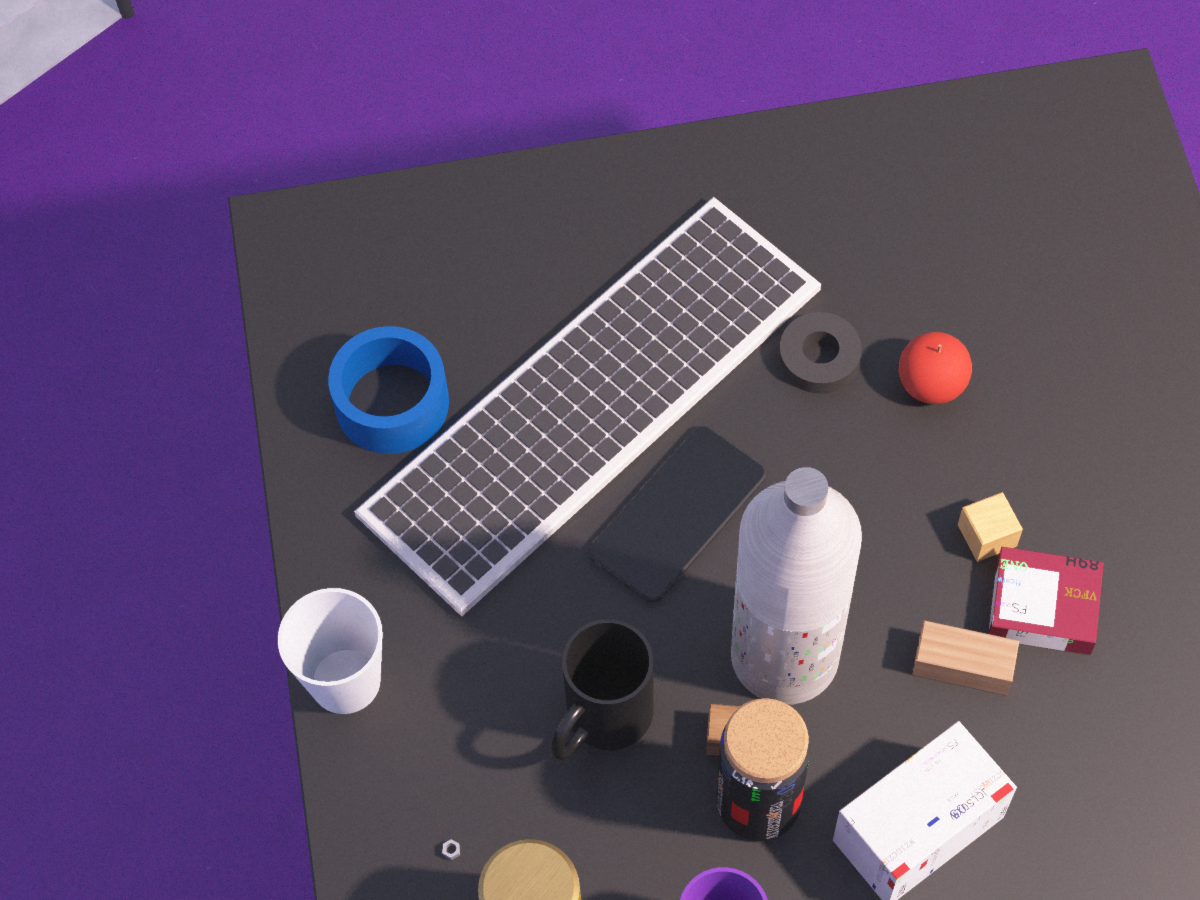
[INFO] depth to the box seen at (923,813): 171 centimetres
[INFO] depth to the bottle seen at (793,587): 162 centimetres
[INFO] depth to the cup seen at (334,648): 185 centimetres
[INFO] depth to the block seen at (965,657): 181 centimetres
